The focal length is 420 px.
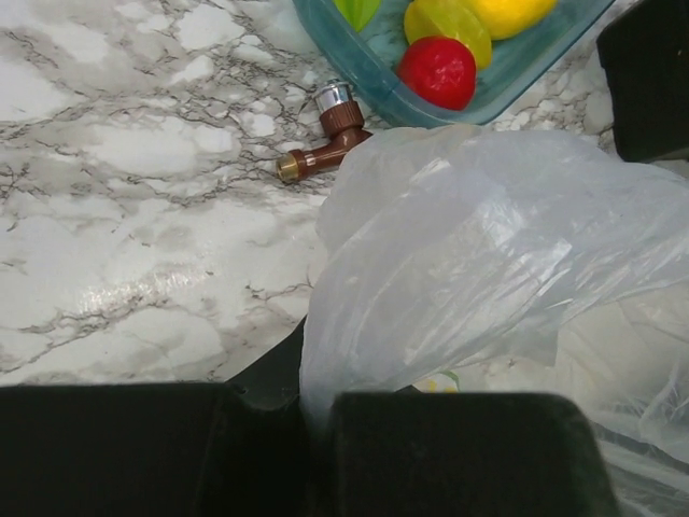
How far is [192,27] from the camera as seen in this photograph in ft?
1.21

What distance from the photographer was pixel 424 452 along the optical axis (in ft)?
0.10

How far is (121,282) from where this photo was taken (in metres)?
0.33

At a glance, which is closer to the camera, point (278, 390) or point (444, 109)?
point (278, 390)

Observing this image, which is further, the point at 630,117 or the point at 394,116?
the point at 630,117

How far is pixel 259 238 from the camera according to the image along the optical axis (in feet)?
1.20

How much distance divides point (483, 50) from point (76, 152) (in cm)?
37.7

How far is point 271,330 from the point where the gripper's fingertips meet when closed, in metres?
0.22

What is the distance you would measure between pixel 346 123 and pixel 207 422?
357 millimetres

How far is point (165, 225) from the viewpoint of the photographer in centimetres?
34.2

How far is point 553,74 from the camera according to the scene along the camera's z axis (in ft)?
1.63

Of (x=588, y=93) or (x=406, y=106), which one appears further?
(x=588, y=93)

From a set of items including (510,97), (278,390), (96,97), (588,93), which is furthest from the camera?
(588,93)

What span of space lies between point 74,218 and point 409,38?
0.34 meters

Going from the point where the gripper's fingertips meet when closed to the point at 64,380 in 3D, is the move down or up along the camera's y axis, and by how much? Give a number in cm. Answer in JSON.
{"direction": "down", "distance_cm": 6.8}

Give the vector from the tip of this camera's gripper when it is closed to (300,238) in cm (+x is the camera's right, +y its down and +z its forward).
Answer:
(-3.5, -4.1, 22.7)

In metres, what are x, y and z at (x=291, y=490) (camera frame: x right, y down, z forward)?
(-0.009, 0.036, 0.067)

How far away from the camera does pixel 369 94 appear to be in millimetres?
335

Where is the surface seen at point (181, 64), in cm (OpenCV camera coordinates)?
(-14.3, -17.2, 36.1)

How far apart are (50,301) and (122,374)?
0.08 meters

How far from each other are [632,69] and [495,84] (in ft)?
0.56

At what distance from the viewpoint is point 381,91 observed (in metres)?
0.33

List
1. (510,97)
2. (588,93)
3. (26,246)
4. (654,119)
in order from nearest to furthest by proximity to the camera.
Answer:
(26,246)
(510,97)
(654,119)
(588,93)

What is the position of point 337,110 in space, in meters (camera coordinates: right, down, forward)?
(-0.009, -0.132, 0.362)

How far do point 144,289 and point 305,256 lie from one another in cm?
13.3

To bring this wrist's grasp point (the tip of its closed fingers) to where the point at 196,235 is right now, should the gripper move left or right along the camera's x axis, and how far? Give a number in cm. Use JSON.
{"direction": "left", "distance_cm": 11.9}

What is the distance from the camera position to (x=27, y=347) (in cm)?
30.3
